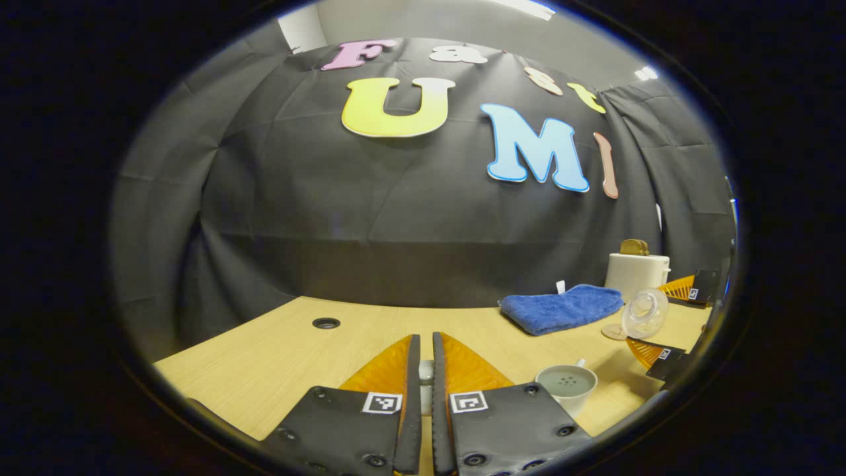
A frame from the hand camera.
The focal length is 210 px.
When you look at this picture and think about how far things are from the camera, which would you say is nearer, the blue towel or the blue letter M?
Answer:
The blue towel.
